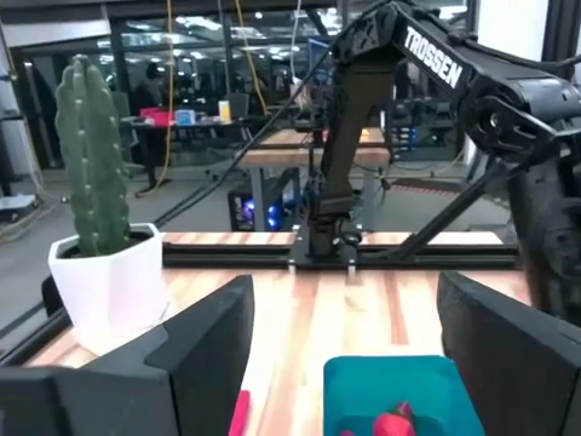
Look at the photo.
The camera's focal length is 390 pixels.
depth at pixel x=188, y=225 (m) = 3.14
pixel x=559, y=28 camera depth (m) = 0.55
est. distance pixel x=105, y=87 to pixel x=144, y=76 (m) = 4.84
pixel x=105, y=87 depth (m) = 0.48
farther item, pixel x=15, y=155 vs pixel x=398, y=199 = pixel x=15, y=155
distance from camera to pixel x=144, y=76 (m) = 4.80
